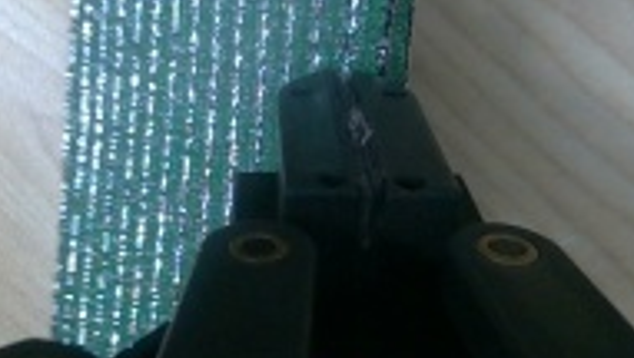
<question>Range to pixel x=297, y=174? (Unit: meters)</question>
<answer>0.084 m</answer>
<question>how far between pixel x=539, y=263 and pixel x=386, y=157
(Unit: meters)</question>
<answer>0.022 m</answer>
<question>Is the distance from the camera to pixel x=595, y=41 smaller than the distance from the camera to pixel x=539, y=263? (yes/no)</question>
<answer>No</answer>
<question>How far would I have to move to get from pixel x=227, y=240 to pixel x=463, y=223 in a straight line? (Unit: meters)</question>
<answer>0.026 m</answer>
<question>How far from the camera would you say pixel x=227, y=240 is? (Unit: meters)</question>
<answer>0.075 m</answer>
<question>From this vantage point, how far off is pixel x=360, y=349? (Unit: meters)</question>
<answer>0.083 m</answer>
